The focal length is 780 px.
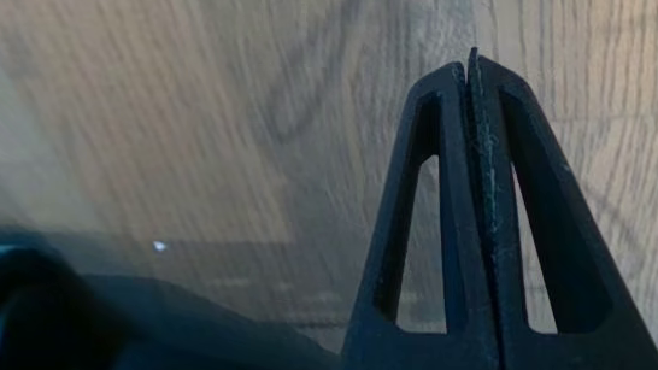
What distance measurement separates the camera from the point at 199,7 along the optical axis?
1.245 ft

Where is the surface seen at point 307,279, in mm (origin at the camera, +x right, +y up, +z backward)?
(-13, -61, -529)

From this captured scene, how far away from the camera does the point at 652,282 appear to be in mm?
485

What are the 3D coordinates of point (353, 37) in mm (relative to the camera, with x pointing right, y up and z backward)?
(12, 73, -379)

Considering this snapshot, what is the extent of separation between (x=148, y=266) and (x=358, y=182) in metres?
0.17

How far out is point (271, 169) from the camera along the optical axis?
45.6 cm

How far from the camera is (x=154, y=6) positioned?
384mm

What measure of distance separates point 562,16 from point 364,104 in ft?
0.37

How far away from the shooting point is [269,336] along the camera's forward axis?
1.930 feet

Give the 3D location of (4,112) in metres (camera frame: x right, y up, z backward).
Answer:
(-0.183, 0.042, -0.454)

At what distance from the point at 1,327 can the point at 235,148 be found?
177 millimetres

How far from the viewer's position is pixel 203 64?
0.41 meters

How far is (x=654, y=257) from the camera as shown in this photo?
1.534 feet

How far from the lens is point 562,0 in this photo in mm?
346

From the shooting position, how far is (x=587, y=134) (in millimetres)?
403
